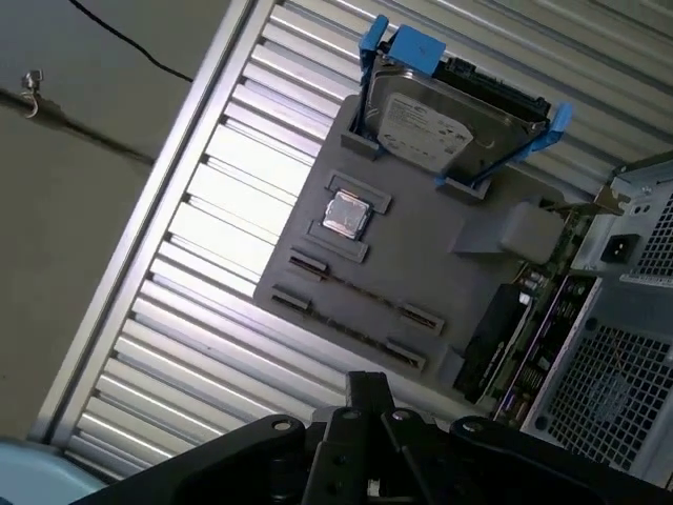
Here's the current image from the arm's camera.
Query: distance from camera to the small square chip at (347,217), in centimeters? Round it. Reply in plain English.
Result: The small square chip at (347,217) is at a depth of 36 cm.
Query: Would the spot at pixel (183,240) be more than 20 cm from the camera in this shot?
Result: Yes
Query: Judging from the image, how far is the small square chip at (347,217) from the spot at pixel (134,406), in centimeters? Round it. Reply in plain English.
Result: The estimated distance from the spot at pixel (134,406) to the small square chip at (347,217) is 26 cm.
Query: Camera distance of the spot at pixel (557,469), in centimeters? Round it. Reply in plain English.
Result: Measured from the camera, the spot at pixel (557,469) is 9 cm away.
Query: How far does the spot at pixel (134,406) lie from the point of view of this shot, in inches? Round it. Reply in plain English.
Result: From the viewpoint of this photo, the spot at pixel (134,406) is 15 in away.
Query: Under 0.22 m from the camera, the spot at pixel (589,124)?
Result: No
